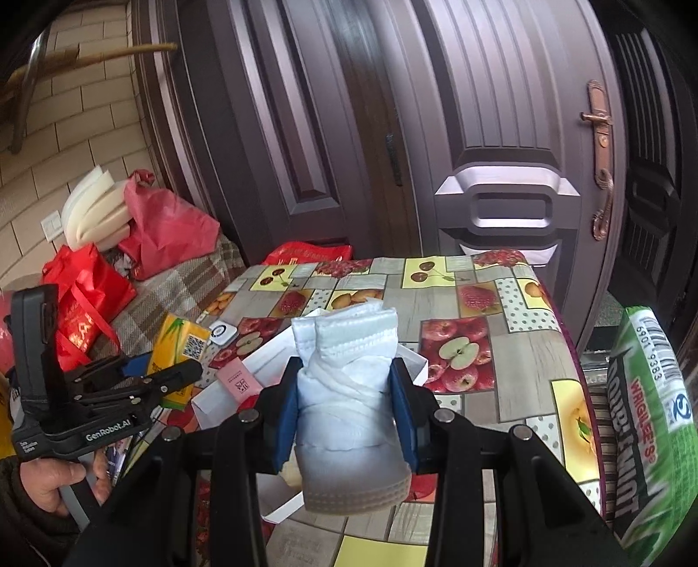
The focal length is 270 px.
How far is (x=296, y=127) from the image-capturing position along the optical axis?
2.519 feet

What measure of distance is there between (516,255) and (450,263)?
169 mm

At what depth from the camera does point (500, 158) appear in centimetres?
63.0

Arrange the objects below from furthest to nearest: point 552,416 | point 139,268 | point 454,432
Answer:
point 139,268 > point 552,416 > point 454,432

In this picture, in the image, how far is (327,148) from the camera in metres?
0.782

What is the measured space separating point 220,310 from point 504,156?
3.034 feet

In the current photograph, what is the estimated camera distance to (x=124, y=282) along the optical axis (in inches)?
21.63

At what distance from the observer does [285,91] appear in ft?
2.269

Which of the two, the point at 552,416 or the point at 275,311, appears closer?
the point at 552,416

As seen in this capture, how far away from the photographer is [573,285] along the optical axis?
0.746 metres

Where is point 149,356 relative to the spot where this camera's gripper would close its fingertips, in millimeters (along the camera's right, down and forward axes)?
(-175, 19, 56)

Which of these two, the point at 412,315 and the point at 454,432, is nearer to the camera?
the point at 454,432

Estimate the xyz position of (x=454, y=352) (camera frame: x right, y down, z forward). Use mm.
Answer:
(173, 93, 399)

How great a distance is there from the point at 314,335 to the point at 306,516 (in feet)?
0.925

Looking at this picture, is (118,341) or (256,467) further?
(118,341)

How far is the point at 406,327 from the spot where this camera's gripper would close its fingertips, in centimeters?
36.4

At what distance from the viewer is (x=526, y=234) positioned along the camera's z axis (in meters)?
0.724

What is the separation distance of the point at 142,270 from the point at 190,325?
70.4 cm

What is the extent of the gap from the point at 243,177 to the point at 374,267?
24.97 inches

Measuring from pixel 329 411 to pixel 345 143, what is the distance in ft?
2.745

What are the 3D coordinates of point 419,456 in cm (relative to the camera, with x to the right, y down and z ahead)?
(2.1, 4.7, 6.5)

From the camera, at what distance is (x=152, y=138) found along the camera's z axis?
0.686 m

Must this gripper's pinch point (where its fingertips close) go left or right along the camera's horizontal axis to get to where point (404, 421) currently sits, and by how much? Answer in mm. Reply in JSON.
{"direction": "right", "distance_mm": 18}

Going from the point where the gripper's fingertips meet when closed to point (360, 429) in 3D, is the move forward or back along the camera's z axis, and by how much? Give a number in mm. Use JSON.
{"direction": "back", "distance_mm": 36}

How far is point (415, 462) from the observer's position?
6.5 cm

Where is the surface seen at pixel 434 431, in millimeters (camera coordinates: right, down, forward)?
(26, 41, 70)

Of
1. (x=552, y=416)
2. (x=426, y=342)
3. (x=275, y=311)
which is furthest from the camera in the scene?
(x=275, y=311)
